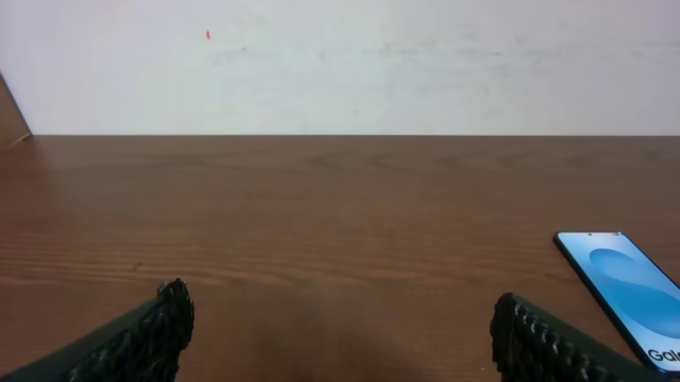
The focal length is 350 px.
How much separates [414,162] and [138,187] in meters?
0.40

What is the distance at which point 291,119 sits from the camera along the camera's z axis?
1.971 feet

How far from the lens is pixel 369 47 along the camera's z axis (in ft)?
1.76

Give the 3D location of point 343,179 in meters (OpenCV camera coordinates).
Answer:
(0.002, -0.016, 0.484)

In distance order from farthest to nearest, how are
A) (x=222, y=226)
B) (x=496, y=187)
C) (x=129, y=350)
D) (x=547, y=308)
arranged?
(x=496, y=187) > (x=222, y=226) > (x=547, y=308) > (x=129, y=350)

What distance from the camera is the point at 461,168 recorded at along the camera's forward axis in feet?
1.68

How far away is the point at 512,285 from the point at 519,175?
22.7 centimetres

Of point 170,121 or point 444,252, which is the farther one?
point 170,121

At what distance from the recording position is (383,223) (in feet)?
1.31

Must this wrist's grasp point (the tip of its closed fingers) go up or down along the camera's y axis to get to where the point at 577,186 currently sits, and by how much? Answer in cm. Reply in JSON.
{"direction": "up", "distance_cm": 4.1}

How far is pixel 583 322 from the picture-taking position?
0.931 ft

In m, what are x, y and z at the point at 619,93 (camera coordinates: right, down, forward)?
(0.465, -0.164, 0.573)

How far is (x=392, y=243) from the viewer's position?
1.209 feet

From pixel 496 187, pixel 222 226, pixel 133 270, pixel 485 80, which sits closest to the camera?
pixel 133 270

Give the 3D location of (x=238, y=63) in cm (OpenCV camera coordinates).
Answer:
(-16.7, -20.6, 55.3)

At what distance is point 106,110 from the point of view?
0.60 m

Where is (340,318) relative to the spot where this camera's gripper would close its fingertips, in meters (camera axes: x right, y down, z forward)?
(-0.001, 0.073, 0.193)

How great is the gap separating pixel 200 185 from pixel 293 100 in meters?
0.21

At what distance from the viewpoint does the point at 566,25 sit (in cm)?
52.0

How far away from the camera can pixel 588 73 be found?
556 millimetres

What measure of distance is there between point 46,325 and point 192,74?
0.41 meters

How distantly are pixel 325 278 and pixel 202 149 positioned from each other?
0.36 metres

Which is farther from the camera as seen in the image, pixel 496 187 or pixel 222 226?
pixel 496 187

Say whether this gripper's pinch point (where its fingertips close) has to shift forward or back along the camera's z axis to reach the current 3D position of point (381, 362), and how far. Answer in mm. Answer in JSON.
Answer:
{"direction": "forward", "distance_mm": 160}

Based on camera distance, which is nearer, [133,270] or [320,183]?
[133,270]

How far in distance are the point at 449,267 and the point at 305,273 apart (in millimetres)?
141

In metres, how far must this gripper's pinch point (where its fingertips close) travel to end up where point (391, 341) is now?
0.20
